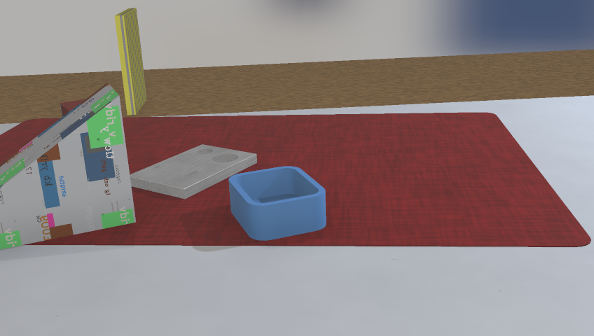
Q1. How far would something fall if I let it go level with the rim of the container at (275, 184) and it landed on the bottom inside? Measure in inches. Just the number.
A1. 1.0

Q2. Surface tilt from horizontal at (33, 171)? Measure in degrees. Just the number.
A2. 90

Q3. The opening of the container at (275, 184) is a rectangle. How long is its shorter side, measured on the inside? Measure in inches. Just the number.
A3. 2.3

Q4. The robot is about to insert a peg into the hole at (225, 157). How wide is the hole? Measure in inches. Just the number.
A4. 1.1

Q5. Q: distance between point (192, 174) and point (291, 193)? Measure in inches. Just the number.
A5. 4.4

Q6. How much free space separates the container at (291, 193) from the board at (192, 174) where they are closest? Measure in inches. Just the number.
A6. 2.1

